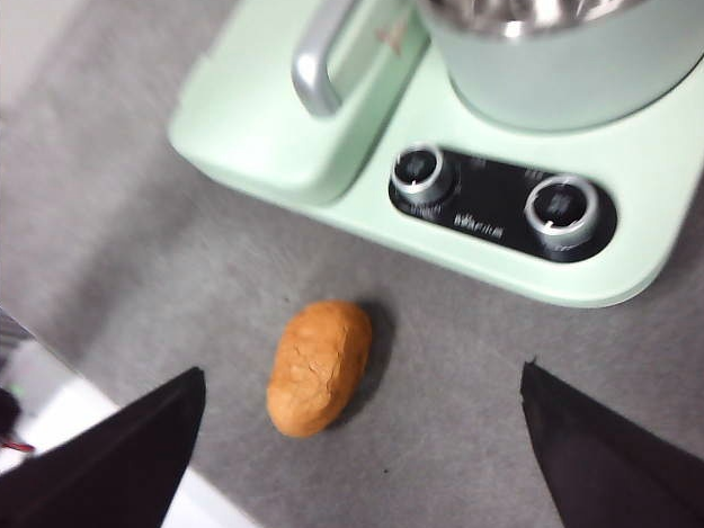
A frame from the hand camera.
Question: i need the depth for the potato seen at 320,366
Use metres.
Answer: 0.317m

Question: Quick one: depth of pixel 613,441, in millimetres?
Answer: 84mm

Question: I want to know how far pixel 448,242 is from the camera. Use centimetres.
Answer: 29.5cm

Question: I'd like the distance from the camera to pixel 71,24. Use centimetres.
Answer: 74.0cm

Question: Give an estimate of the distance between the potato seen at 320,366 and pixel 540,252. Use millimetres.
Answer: 147mm

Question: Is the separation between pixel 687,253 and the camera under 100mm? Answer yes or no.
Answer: No

